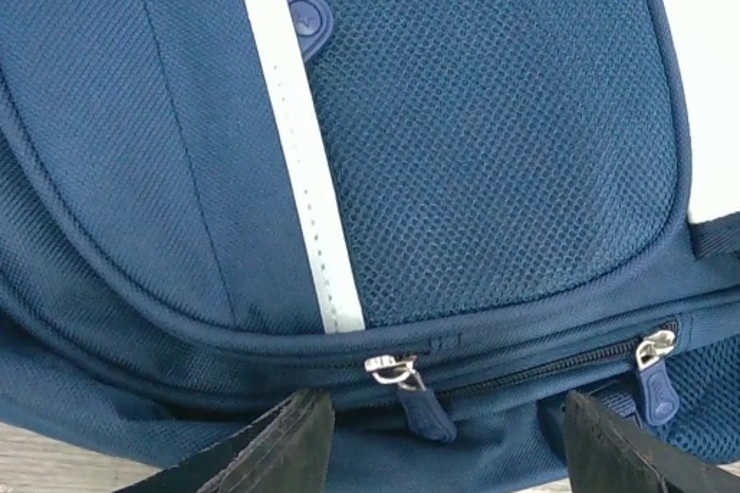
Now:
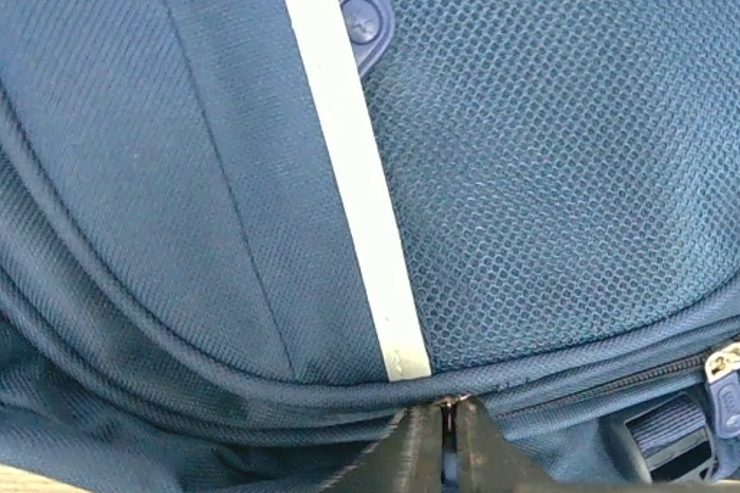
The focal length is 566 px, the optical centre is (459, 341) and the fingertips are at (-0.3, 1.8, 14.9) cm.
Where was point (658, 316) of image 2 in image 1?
[579, 281]
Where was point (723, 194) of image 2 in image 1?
[631, 172]
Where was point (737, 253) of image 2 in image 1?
[648, 225]
